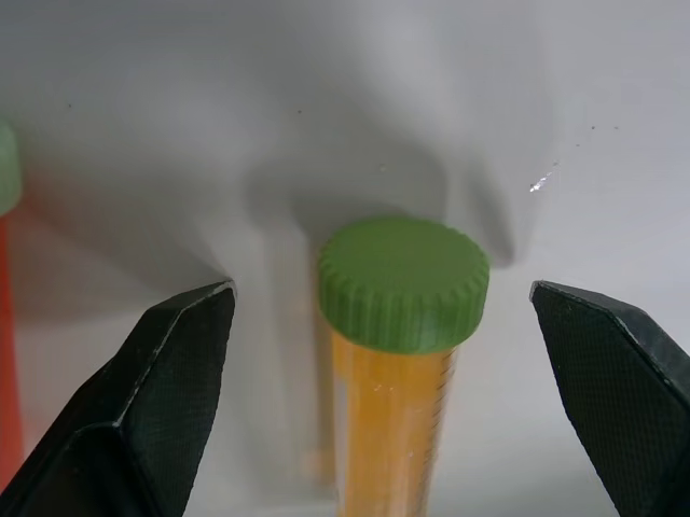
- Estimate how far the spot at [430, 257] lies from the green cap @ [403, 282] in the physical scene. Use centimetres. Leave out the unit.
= 0.9
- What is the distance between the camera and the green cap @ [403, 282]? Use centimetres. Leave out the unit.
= 7.8
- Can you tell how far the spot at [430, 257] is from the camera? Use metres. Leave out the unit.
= 0.083
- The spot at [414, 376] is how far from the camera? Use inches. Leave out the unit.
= 3.4
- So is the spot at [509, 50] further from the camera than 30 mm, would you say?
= Yes.
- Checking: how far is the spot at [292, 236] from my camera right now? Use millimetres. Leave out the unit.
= 98
